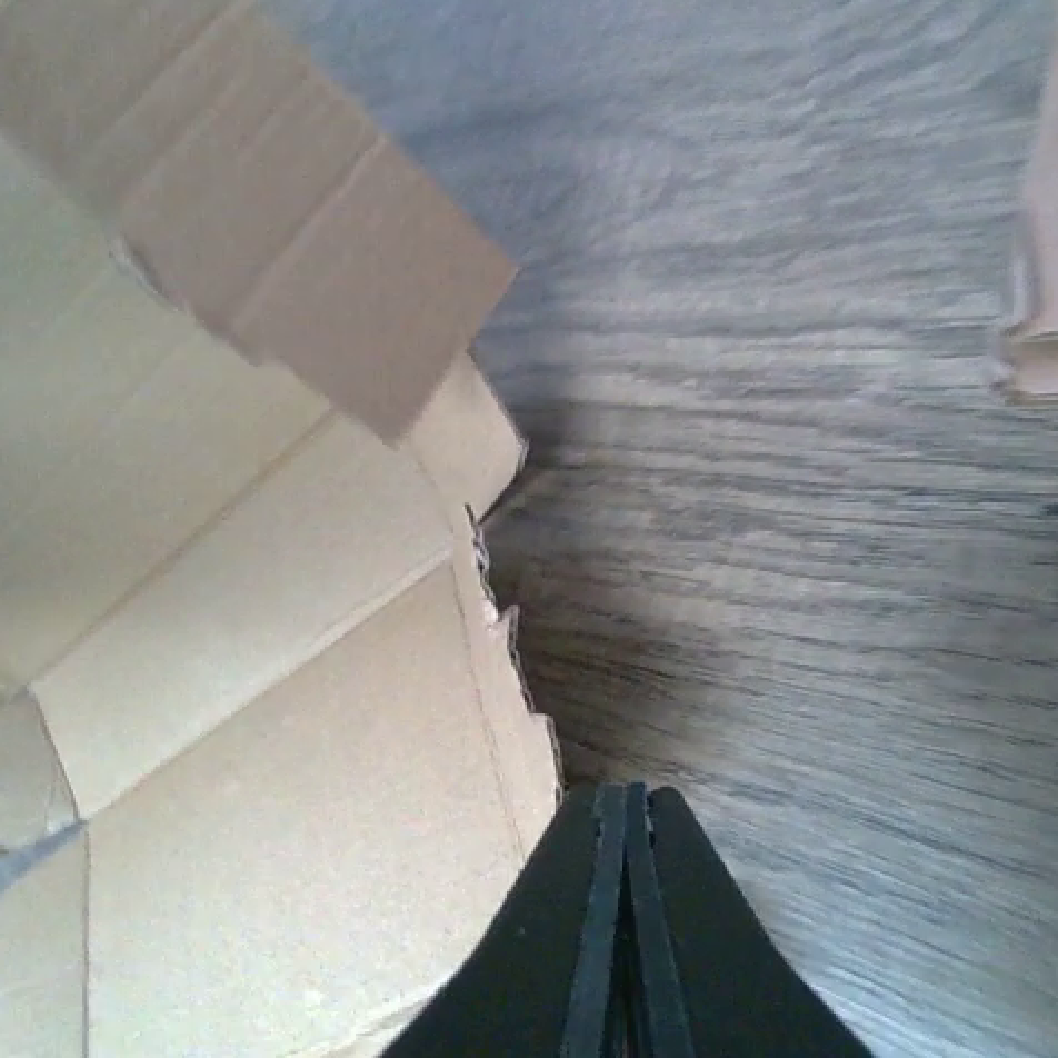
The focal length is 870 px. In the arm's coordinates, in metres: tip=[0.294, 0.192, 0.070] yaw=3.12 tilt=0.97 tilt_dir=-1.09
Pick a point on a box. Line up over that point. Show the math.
Box: pixel (210, 445)
Going straight down, the gripper lands at: (829, 844)
Error right in the picture ≈ -0.160 m
Error up in the picture ≈ 0.106 m
Picture right, in the arm's axes = (cos(yaw), sin(yaw)) = (cos(3.12), sin(3.12)) = (-1.000, 0.022)
Picture up, in the arm's axes = (-sin(yaw), cos(yaw)) = (-0.022, -1.000)
Move = error right × picture right + error up × picture up = -0.160 × (-1.000, 0.022) + 0.106 × (-0.022, -1.000) = (0.158, -0.110) m
New position = tip + move = (0.294, 0.192) + (0.158, -0.110) = (0.452, 0.082) m
Length of the move = √(0.158² + (-0.110)²) = 0.193 m
Already lined up (within 0.02 m)? 0.193 ≥ 0.02, so no
